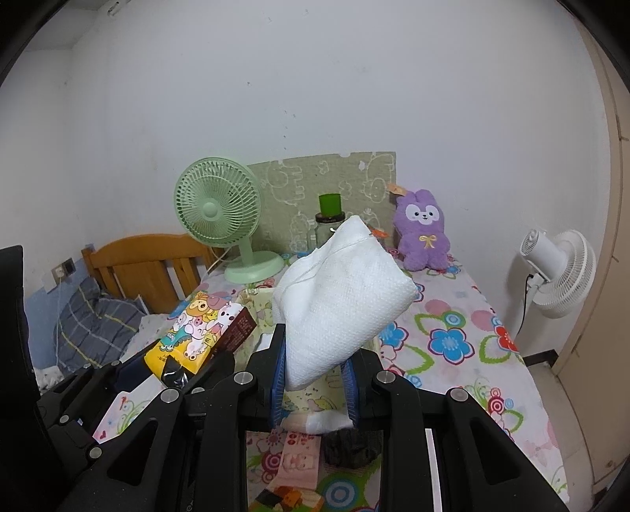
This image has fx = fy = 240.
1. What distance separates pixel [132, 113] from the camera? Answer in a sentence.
In camera coordinates, pixel [132, 113] has a depth of 0.578 metres.
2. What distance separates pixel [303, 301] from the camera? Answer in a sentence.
In camera coordinates, pixel [303, 301] has a depth of 0.114 metres.
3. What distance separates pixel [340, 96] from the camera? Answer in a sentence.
In camera coordinates, pixel [340, 96] has a depth of 0.530 metres.
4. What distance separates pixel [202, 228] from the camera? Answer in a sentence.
In camera coordinates, pixel [202, 228] has a depth of 0.512 metres.
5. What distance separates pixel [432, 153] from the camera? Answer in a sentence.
In camera coordinates, pixel [432, 153] has a depth of 0.562 metres.
